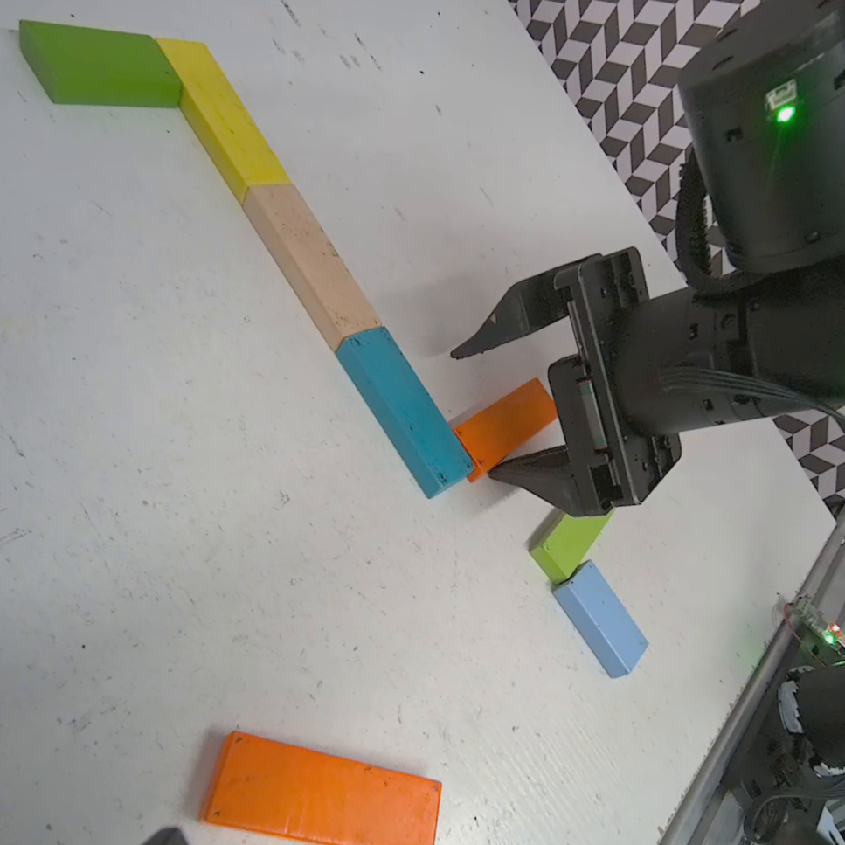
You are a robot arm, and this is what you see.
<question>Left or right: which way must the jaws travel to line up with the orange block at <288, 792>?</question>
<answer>left</answer>
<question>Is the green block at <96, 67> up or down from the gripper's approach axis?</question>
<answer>up</answer>
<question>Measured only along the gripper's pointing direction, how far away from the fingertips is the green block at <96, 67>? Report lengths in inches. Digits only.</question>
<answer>11.0</answer>
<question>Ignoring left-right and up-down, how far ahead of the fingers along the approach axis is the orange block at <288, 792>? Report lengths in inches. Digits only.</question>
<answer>3.4</answer>
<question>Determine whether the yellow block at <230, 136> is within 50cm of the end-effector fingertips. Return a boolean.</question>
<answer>True</answer>
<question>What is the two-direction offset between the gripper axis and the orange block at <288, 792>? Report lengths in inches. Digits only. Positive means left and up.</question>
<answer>2.4, -3.8</answer>
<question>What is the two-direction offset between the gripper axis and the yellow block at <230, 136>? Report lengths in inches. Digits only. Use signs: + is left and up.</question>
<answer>4.7, 4.4</answer>
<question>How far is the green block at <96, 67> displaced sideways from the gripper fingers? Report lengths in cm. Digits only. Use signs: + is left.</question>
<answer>17.2</answer>
